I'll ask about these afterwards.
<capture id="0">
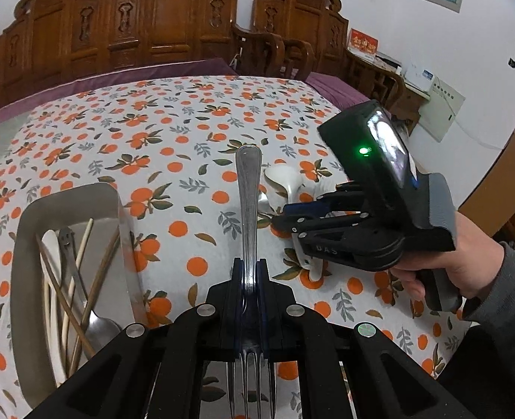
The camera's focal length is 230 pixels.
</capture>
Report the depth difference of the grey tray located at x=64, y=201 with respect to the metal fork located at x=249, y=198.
Roughly 2.7 cm farther from the camera.
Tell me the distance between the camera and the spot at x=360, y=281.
Maybe 23.7 cm.
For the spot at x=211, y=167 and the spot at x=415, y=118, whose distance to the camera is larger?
The spot at x=415, y=118.
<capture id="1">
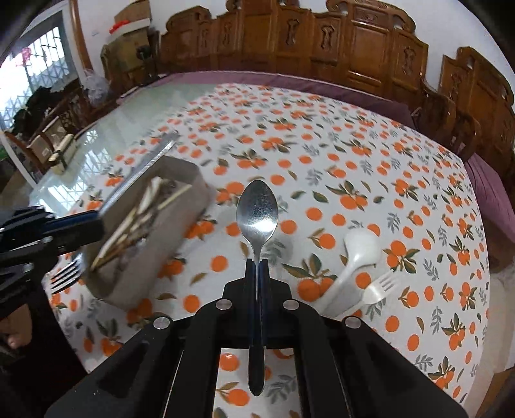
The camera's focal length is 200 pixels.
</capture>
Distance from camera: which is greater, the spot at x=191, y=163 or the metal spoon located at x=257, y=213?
That would be the spot at x=191, y=163.
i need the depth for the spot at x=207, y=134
It's 38.4 cm away.
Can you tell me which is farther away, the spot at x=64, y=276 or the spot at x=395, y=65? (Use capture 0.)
It would be the spot at x=395, y=65.
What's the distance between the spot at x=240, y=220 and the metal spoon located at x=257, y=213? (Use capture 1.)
roughly 1.3 cm
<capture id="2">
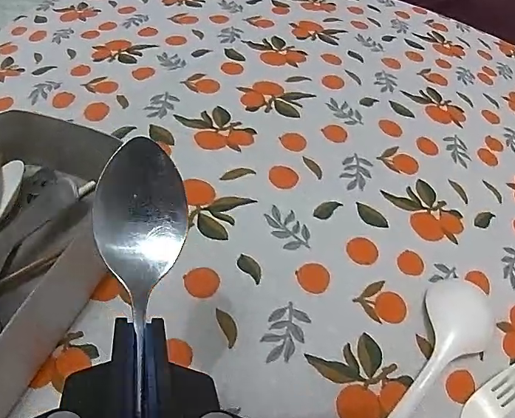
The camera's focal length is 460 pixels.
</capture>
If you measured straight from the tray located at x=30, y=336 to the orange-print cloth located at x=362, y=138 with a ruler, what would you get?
Best guess: 28.3 cm.
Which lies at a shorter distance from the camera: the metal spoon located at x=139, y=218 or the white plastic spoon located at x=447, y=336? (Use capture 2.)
The metal spoon is the nearer one.
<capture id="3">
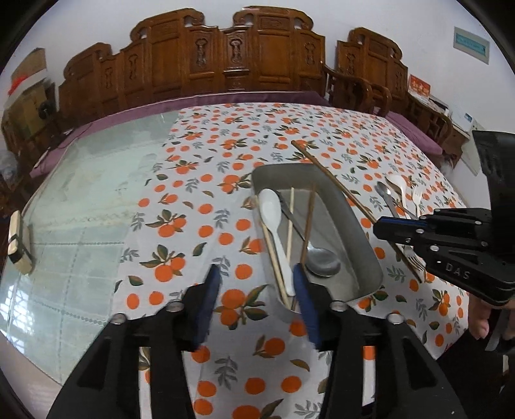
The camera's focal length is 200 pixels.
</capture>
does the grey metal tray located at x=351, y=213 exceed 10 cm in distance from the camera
Yes.
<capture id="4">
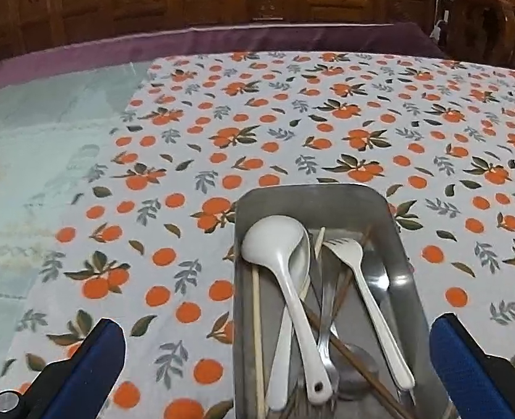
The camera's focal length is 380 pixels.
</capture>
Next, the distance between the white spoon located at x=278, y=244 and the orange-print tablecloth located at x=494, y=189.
Just about 27.4 cm.
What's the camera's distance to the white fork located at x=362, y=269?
About 30.8 cm from the camera.
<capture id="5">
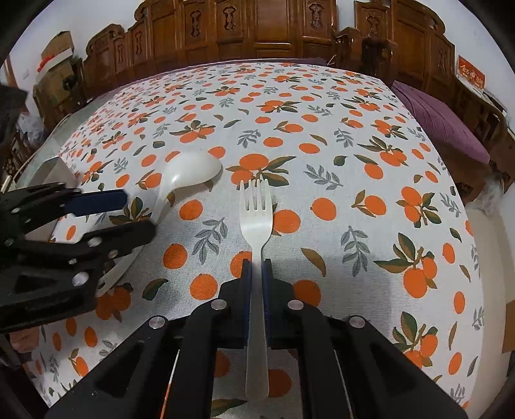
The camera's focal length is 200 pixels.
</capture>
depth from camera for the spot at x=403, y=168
17.4 cm, roughly.
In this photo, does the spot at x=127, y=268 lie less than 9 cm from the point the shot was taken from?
No.
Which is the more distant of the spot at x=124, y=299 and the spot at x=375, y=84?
My answer is the spot at x=375, y=84.
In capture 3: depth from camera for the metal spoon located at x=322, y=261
Approximately 22.8 cm.
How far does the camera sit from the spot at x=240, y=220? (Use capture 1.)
Its depth is about 13.8 cm.
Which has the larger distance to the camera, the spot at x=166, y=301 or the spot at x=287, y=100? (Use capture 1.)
Farther: the spot at x=287, y=100
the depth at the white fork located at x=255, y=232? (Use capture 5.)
14.2 cm, roughly.
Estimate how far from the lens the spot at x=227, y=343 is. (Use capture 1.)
Looks like 6.7 cm.
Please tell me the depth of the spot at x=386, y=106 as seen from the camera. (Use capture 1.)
Its depth is about 71.3 cm.
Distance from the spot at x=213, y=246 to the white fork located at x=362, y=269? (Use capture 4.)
Looks like 13.2 cm.
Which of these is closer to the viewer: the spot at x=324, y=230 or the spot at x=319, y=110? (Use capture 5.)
The spot at x=324, y=230, it seems.
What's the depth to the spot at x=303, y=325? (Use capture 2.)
25.4 cm or so.
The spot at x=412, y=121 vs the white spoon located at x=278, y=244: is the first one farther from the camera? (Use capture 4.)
Yes.
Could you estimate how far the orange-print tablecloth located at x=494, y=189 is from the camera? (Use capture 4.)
Looks like 37.9 cm.
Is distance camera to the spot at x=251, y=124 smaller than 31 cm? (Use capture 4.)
No.
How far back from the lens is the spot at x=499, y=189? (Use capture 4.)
Around 37.8 cm.
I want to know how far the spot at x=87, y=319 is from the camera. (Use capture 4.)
Roughly 28.6 cm.
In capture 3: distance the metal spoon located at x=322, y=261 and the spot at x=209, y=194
Looks like 20.2 cm.
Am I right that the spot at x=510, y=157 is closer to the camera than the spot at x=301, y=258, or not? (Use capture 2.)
No.
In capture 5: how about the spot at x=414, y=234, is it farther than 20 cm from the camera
No.
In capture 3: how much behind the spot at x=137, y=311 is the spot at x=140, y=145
It's 24.2 cm farther away.
